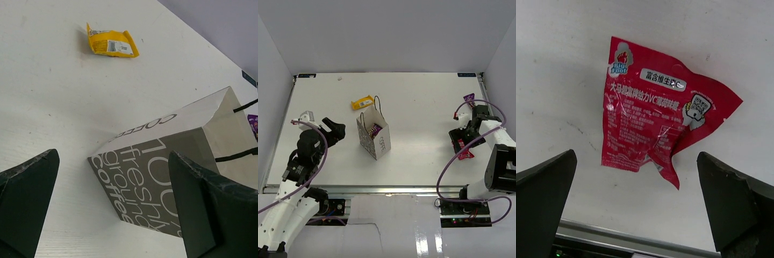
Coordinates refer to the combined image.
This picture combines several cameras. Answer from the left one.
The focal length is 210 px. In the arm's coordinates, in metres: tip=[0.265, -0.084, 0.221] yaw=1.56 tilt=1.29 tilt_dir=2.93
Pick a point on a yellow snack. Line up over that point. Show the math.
Yellow snack: pixel (111, 45)
Going straight down, the gripper lands at: (35, 180)
Error right in the image ≈ 0.099 m
Error up in the image ≈ 0.264 m
Image right, in the arm's axes = (cos(yaw), sin(yaw)) = (cos(1.56), sin(1.56)) = (0.011, 1.000)
Image up, in the arm's axes = (-sin(yaw), cos(yaw)) = (-1.000, 0.011)
Move = error right · image right + error up · image up = 0.099 · (0.011, 1.000) + 0.264 · (-1.000, 0.011) = (-0.263, 0.102) m
New position = tip + move = (0.265, -0.084) + (-0.263, 0.102) = (0.002, 0.018) m
Length of the move = √((-0.263)² + 0.102²) = 0.282 m
Lined up to begin with (within 0.02 m)? 0.282 ≥ 0.02, so no
